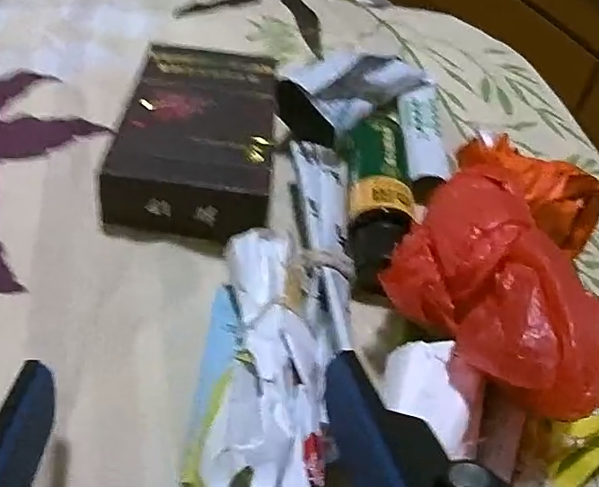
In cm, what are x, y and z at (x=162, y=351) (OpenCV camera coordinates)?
(-3.8, 3.1, 15.0)

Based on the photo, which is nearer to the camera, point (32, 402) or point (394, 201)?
point (32, 402)

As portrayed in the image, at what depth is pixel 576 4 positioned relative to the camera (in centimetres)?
115.3

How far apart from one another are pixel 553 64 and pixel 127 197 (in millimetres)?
1412

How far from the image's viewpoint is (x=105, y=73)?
228 mm

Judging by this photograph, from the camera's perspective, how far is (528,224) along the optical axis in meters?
0.14

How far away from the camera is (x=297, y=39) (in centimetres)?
27.9

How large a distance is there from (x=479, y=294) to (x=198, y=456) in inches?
2.98

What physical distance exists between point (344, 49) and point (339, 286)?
0.544 ft

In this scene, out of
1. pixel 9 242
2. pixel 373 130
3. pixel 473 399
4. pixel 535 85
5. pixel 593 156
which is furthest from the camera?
pixel 535 85

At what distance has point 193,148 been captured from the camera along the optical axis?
0.17 meters

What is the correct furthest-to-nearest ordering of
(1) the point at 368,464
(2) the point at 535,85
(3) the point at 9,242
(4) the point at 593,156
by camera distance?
1. (2) the point at 535,85
2. (4) the point at 593,156
3. (3) the point at 9,242
4. (1) the point at 368,464

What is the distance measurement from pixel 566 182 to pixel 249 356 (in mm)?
132

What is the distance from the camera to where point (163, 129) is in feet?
0.58

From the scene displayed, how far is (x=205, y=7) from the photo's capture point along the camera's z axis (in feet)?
0.96

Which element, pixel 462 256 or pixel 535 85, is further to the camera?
pixel 535 85

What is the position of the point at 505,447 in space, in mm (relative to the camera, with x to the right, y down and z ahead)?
(57, 53, 133)

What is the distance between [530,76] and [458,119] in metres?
0.10

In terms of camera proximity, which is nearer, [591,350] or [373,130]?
[591,350]

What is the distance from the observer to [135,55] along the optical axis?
0.795 feet

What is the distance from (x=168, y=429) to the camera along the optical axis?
136mm

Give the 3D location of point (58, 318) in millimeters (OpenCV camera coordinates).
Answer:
(-69, 22, 148)

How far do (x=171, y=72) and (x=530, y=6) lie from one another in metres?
1.40
